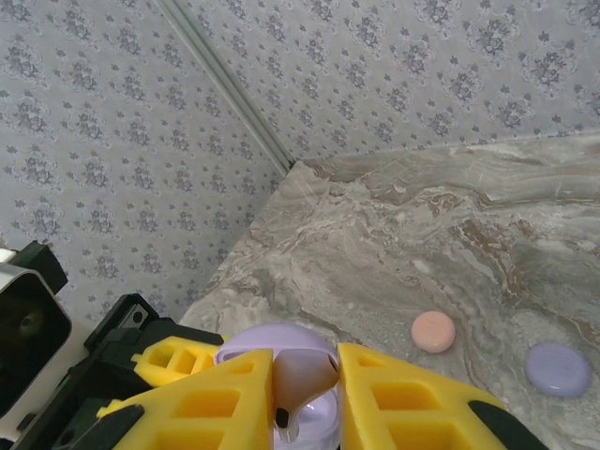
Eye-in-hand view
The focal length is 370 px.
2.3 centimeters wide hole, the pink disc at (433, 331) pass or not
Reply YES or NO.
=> NO
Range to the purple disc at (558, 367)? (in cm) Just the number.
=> 33.0
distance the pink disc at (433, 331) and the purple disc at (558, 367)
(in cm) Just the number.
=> 12.0
